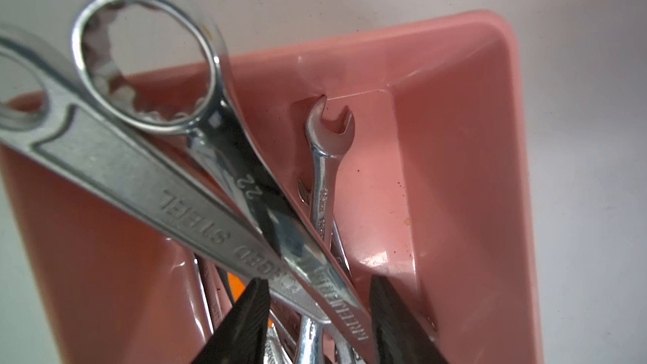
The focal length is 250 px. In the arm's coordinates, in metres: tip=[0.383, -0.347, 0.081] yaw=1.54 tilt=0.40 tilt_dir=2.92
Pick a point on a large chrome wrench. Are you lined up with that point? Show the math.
Large chrome wrench: at (220, 149)
Going straight down, the gripper lands at: (320, 276)
Gap right in the picture ≈ -0.032 m
Gap up in the picture ≈ 0.051 m
Picture right, in the arm's axes = (cos(yaw), sin(yaw)) = (cos(1.54), sin(1.54)) = (0.031, 1.000)
Picture up, in the arm's axes = (-sin(yaw), cos(yaw)) = (-1.000, 0.031)
Move = gap right × picture right + gap up × picture up = -0.032 × (0.031, 1.000) + 0.051 × (-1.000, 0.031) = (-0.052, -0.030) m
New position = tip + move = (0.383, -0.347) + (-0.052, -0.030) = (0.331, -0.377) m
Distance to move = √((-0.052)² + (-0.030)²) = 0.060 m
Lined up (within 0.02 m)? 0.060 ≥ 0.02, so no
